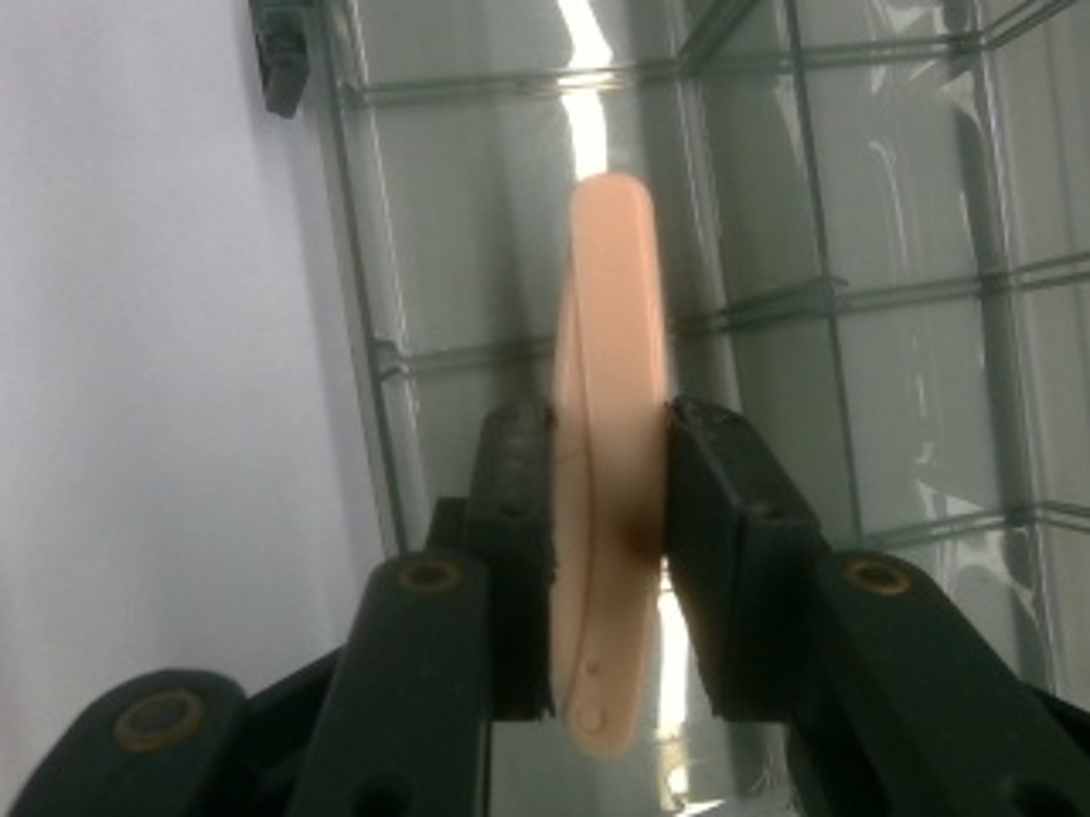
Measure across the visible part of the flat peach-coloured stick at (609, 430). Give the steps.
Actual size: about 7.1 cm
Opposite edges: (605, 754), (614, 172)
Apparent size = sqrt((614 - 605)^2 + (754 - 172)^2) = 582 px
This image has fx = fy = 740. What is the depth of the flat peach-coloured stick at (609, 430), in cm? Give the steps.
Depth = focal length * actual size / apparent size = 740 * 7.1 / 582 = 9.0 cm
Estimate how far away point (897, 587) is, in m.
0.07
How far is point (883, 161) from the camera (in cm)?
14.5
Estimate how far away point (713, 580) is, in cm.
7.4
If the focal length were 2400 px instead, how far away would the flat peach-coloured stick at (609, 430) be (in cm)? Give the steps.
Depth = focal length * actual size / apparent size = 2400 * 7.1 / 582 = 29.3 cm
